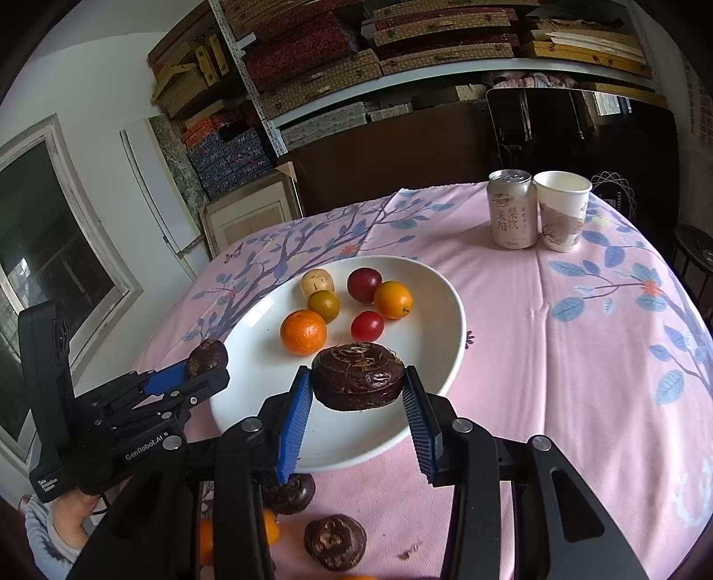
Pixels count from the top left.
**Which way should the camera pan to push the paper cup further from the centre of the view, right or left?**
left

**If the image were flipped so that up becomes down, which side of the large orange at pixel (303,331) would the paper cup be on, left or right?**
right

**If the image were displayed upside down on a monitor, which of the paper cup or the large orange at pixel (303,331) would a viewer see further down the screen?**
the paper cup

